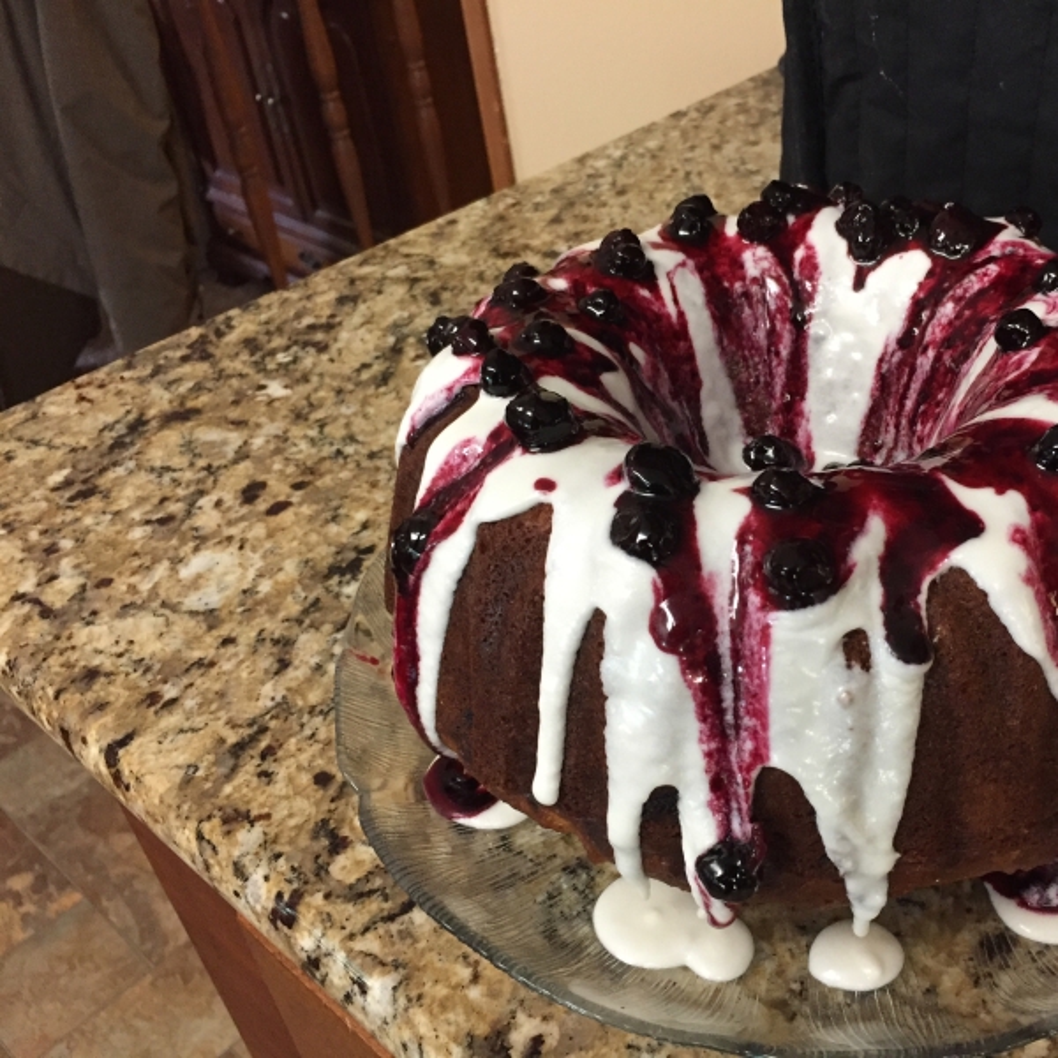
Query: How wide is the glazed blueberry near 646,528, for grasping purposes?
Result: 0.7 inches
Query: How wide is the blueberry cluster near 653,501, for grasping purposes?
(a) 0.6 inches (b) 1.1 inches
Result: (a)
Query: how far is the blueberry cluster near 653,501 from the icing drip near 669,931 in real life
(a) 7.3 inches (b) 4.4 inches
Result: (b)
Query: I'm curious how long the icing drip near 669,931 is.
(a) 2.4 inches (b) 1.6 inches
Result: (b)
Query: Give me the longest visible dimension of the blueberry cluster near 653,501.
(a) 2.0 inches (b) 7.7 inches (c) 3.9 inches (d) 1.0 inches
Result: (d)
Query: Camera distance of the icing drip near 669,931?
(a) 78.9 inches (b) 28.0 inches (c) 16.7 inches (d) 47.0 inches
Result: (c)
